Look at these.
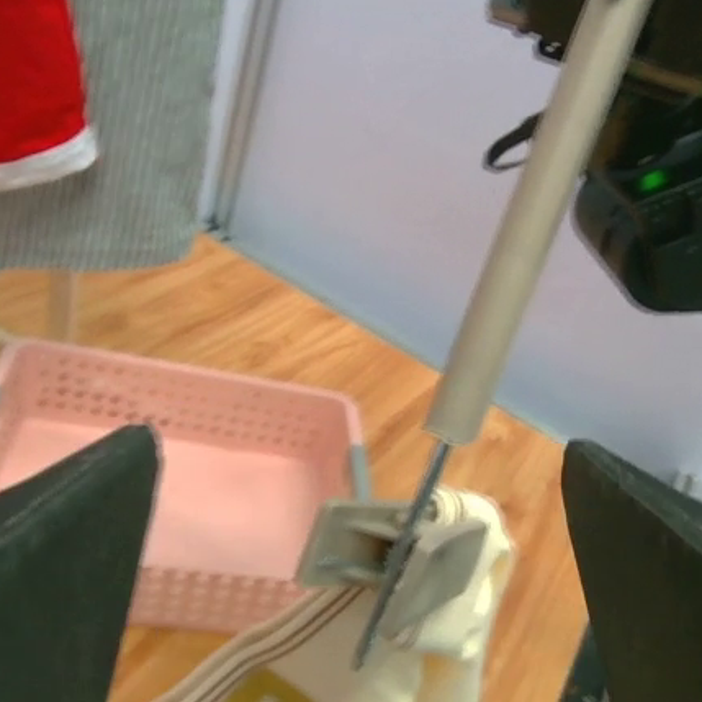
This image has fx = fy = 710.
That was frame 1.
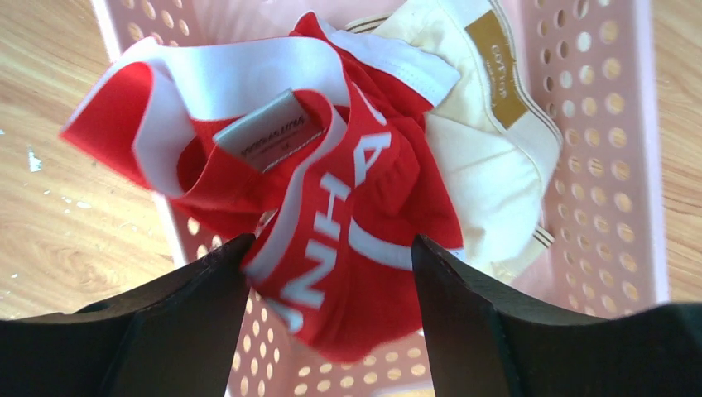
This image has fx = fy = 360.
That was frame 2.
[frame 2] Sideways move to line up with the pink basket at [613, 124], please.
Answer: Maybe 12 cm to the right.
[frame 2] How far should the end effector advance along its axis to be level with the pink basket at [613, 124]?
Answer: 4 cm along the approach axis.
